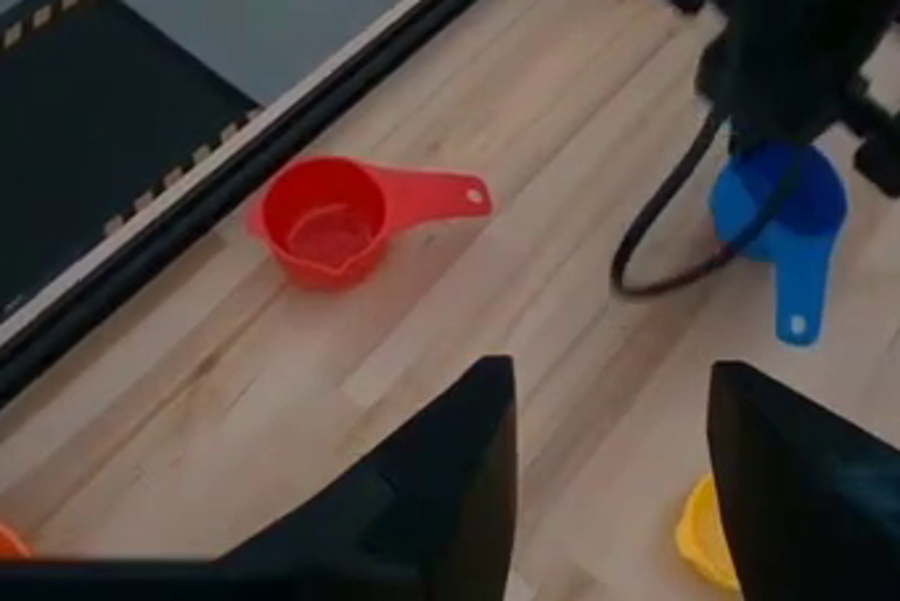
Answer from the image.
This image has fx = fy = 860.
Where is the blue cup at (x=795, y=239) left-right relative to the gripper fingers, and how far in meters? Answer in JSON. Positive means right.
=> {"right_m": 0.127}
What's the camera depth reading for the blue cup at (x=795, y=239) in meters? Answer in JSON.
=> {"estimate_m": 0.487}
